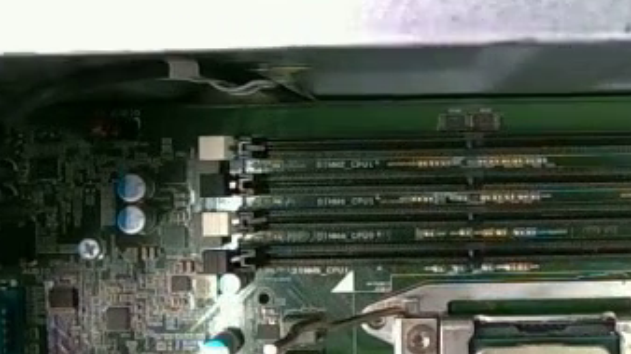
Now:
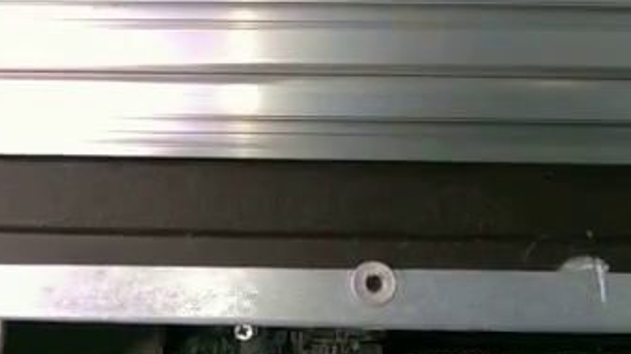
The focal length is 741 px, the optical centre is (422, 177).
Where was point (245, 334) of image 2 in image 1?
[92, 253]
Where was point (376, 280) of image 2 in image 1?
out of view
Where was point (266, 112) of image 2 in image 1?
hidden
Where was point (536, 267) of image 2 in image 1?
out of view
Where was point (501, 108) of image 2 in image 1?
hidden
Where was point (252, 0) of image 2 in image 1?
out of view
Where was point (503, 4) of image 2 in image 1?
out of view
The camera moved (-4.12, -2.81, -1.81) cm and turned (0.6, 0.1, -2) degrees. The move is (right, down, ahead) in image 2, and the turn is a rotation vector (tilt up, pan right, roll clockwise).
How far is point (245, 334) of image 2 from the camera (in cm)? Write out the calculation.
Same point in image 1: (92, 253)
Lens distortion: small
Without the rotation = (92, 253) rotated by (-0.6, -0.1, 2) degrees = (88, 249)
Shift in x = 88 - 245 = -157 px
Pixels from centre = 88 - 422 = -334 px
Depth = (focal length * move right - pixels from centre * move ahead) / shift = (741 * (-4.12) - (-334) * (-1.81)) / (-157) = (-3052.92 - 604.54) / (-157) = -3657.46 / (-157) = 23.3 cm
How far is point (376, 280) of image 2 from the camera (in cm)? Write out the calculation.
Same point in image 1: out of view, so can't triangulate
Estimated depth ~ 8.1 cm
